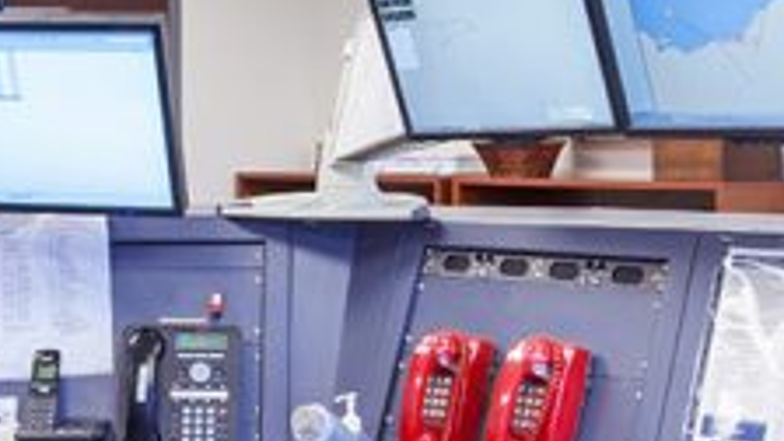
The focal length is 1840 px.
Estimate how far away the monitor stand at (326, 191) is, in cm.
265.8
